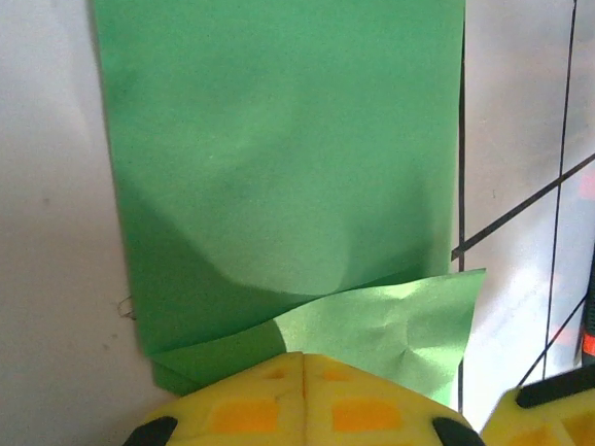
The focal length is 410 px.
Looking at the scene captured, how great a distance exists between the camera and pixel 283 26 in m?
0.077

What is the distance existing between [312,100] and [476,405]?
156 millimetres

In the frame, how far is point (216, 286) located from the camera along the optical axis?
0.250 ft

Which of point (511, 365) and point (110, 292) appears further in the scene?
point (511, 365)

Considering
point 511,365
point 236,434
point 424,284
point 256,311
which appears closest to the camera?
point 236,434

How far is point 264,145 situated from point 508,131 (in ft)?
0.375

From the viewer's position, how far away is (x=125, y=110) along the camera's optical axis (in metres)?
0.060

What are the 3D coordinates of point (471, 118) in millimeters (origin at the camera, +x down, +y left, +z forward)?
(-34, -56, 132)

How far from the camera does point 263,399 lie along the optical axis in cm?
7.1

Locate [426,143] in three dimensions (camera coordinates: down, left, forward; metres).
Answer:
(-0.023, -0.037, 0.117)

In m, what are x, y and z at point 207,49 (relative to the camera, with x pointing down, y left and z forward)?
(-0.029, 0.015, 0.068)

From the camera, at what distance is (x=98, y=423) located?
0.213 ft

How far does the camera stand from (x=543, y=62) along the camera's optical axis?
16.4 centimetres

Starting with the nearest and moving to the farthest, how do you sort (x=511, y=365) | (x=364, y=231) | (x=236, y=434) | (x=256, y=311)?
(x=236, y=434)
(x=256, y=311)
(x=364, y=231)
(x=511, y=365)

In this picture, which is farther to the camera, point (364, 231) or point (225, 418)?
point (364, 231)

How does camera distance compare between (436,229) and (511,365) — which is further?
(511,365)

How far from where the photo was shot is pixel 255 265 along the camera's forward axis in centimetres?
8.2

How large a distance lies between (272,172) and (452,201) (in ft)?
0.248

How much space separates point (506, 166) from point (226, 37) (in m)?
0.127

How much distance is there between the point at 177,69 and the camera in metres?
0.065

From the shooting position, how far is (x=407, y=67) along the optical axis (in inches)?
4.13

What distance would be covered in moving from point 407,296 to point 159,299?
3.06 inches

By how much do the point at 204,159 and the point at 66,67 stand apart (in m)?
0.024
